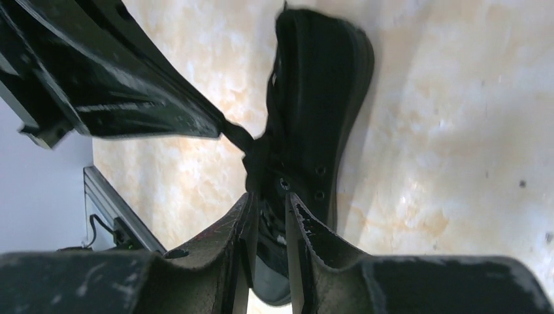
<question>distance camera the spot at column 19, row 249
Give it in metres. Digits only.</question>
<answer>0.694</answer>
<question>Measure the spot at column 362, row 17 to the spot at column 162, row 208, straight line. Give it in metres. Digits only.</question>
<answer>0.408</answer>
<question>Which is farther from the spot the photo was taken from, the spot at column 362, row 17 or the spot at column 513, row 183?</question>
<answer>spot at column 362, row 17</answer>
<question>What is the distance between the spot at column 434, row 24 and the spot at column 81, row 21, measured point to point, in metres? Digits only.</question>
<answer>0.196</answer>
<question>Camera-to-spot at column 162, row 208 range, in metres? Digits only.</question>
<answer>0.467</answer>
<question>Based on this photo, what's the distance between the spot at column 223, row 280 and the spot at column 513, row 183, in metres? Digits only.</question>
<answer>0.179</answer>
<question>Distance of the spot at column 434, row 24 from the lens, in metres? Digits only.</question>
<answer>0.175</answer>
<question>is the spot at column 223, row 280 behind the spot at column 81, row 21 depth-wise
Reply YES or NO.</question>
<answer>NO</answer>
